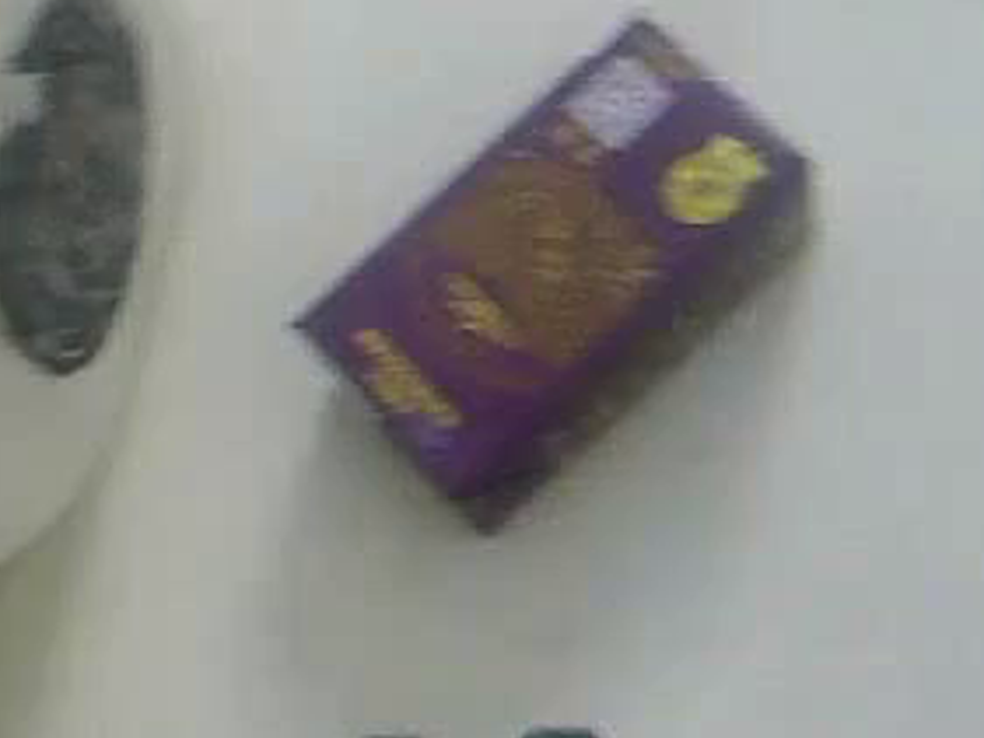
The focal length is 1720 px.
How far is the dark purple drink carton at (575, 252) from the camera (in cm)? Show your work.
True size ≈ 8.5 cm
Opposite edges: (387, 433), (736, 99)
Apparent size = √((736 - 387)² + (433 - 99)²) = 483 px
Depth = focal length × true size / apparent size = 1720 × 8.5 / 483 = 30.3 cm
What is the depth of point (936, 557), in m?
0.306
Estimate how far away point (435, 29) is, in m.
0.358
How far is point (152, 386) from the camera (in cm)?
35.8
